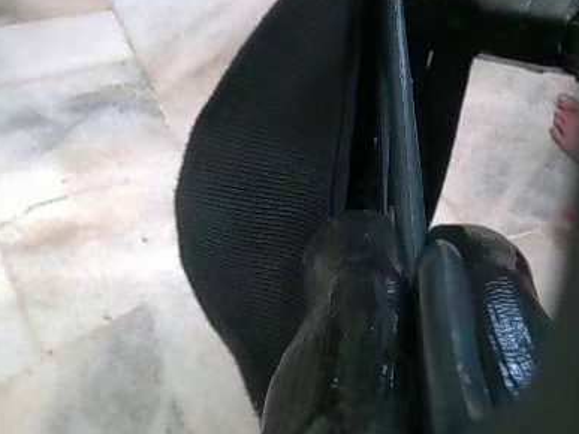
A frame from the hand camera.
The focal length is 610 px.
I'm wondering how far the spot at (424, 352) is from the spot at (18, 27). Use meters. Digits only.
1.082
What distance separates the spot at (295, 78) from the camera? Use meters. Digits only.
0.126
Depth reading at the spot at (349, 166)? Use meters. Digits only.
0.115
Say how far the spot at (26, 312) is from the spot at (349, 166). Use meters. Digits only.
0.803
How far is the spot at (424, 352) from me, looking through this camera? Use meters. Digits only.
0.068
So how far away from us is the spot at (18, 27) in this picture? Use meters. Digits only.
1.001
